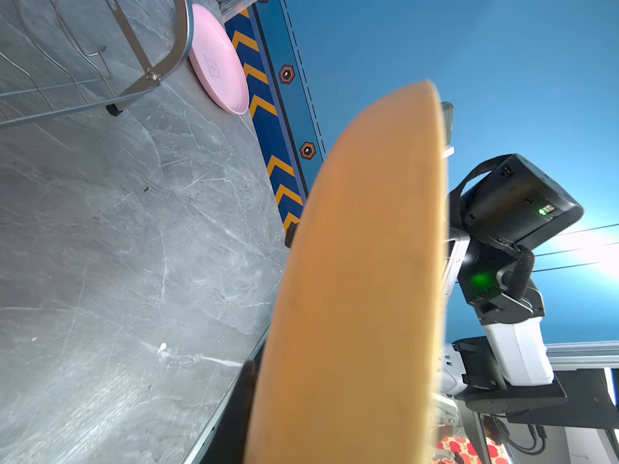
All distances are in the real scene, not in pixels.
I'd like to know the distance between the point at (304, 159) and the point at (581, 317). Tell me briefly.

It's about 741 millimetres.

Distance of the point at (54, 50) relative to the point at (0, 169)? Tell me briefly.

It comes to 141 millimetres.

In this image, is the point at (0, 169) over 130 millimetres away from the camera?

Yes.

